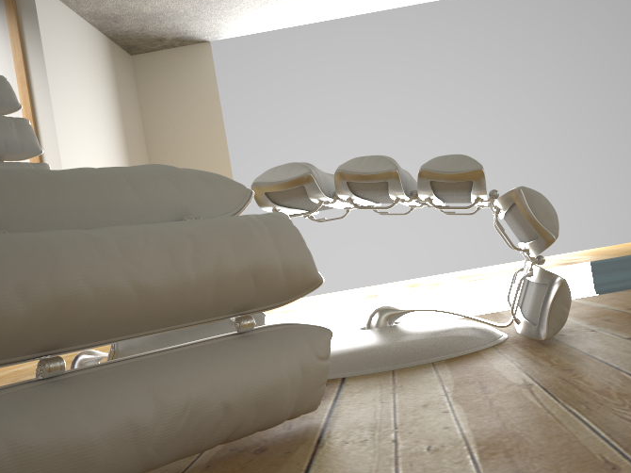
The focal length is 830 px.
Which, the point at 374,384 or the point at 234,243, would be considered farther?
the point at 374,384

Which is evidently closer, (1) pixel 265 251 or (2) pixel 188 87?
(1) pixel 265 251

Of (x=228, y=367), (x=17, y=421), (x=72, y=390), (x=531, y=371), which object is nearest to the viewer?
(x=17, y=421)

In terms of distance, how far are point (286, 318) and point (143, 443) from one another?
3425mm

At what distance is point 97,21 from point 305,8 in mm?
1715

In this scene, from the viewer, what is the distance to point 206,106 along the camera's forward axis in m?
7.71

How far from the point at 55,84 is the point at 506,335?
472 centimetres

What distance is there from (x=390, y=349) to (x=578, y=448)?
0.85m

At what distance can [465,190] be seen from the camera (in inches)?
62.7

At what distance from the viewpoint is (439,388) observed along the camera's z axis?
1267 mm

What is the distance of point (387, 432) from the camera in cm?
101

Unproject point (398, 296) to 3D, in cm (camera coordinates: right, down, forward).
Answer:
(46, 33, 459)

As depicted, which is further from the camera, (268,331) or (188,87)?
(188,87)

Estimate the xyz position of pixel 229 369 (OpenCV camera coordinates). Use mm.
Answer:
(-104, 161, 1015)

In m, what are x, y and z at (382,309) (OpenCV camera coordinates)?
(0.15, 0.16, 1.82)

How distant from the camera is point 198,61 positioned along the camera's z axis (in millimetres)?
7726

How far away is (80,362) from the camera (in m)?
2.13

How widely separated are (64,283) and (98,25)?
6400 mm

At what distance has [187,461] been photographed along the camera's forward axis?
3.47 feet

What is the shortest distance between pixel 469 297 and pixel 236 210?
2.32 m

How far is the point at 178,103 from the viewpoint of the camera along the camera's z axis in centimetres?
773

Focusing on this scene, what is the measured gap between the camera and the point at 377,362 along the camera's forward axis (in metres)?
1.60

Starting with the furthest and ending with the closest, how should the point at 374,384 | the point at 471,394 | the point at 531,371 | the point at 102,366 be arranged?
the point at 374,384 → the point at 531,371 → the point at 471,394 → the point at 102,366
